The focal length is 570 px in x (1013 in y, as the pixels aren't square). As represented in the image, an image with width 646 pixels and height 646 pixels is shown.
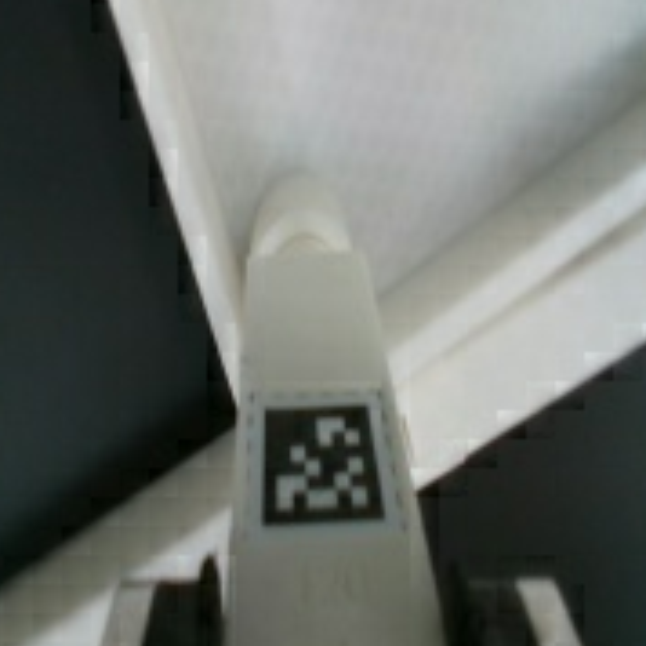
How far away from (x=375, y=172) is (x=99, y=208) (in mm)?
89

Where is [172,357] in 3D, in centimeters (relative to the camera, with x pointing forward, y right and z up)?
(19.5, -5.2, -0.7)

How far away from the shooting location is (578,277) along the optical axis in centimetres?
17.5

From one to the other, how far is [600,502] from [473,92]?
0.343 ft

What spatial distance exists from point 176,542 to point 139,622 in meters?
0.119

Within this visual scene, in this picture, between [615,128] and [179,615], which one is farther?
[615,128]

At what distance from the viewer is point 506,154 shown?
18.8cm

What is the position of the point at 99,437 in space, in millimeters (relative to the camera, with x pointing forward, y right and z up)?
(199, -78, -23)

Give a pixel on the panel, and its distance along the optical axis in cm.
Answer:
(433,63), 18.0 cm

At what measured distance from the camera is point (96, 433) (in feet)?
0.650

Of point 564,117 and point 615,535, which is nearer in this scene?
point 564,117

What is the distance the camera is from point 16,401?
193mm

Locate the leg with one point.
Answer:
(328, 353)

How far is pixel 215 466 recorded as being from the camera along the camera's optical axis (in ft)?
0.647

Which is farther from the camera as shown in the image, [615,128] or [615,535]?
[615,535]

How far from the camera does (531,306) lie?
17.5 cm

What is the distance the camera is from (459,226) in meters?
0.193

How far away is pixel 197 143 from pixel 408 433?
3.28 inches

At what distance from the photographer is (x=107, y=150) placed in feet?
0.585
